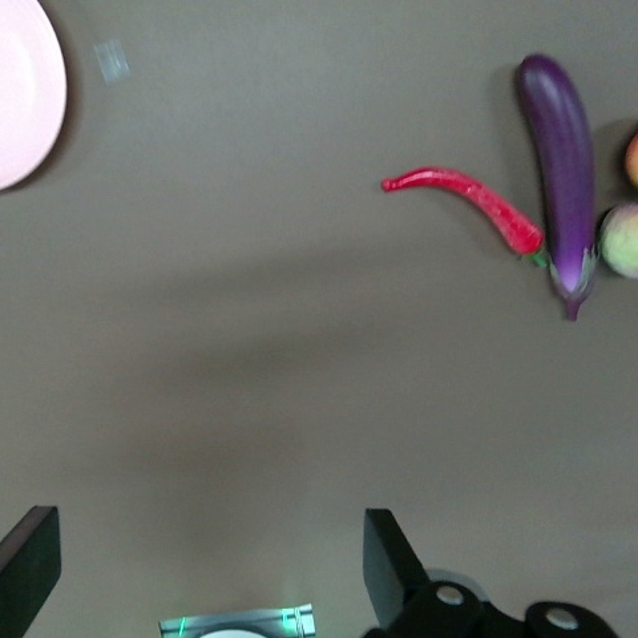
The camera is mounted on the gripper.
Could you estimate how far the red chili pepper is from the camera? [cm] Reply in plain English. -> The camera is separated from the red chili pepper by 47.4 cm.
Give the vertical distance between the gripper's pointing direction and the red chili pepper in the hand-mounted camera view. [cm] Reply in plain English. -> Seen from the wrist camera, the red chili pepper sits off the gripper axis vertically, at 11.7 cm up.
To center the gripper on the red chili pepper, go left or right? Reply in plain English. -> To reach the red chili pepper, the hand has to go right.
